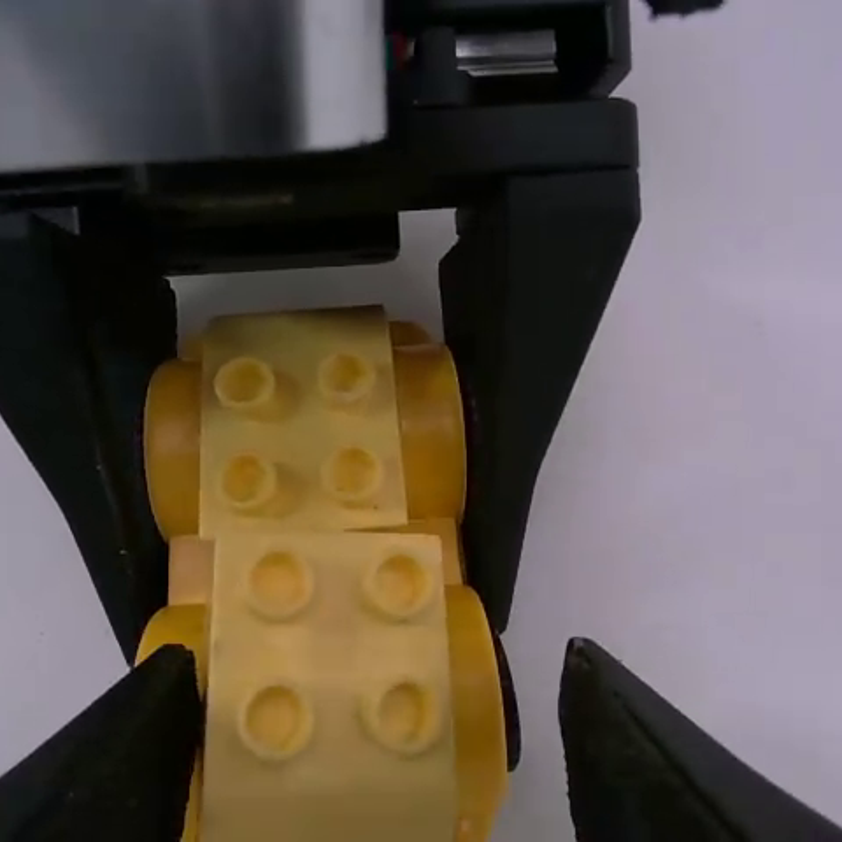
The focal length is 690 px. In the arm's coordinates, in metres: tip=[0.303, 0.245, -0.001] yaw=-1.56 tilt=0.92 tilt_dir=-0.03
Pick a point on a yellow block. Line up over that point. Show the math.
Yellow block: pixel (330, 718)
Spot straight below the gripper: (379, 681)
Error right in the picture ≈ -0.007 m
Error up in the picture ≈ -0.005 m
Picture right, in the arm's axes = (cos(yaw), sin(yaw)) = (cos(-1.56), sin(-1.56)) = (0.011, -1.000)
Picture up, in the arm's axes = (-sin(yaw), cos(yaw)) = (1.000, 0.011)
Move = error right * picture right + error up * picture up = -0.007 * (0.011, -1.000) + (-0.005) * (1.000, 0.011) = (-0.005, 0.007) m
New position = tip + move = (0.303, 0.245) + (-0.005, 0.007) = (0.298, 0.252) m
Length of the move = sqrt((-0.005)^2 + 0.007^2) = 0.009 m
Lined up before moving (within 0.02 m)? 0.009 < 0.02, so yes
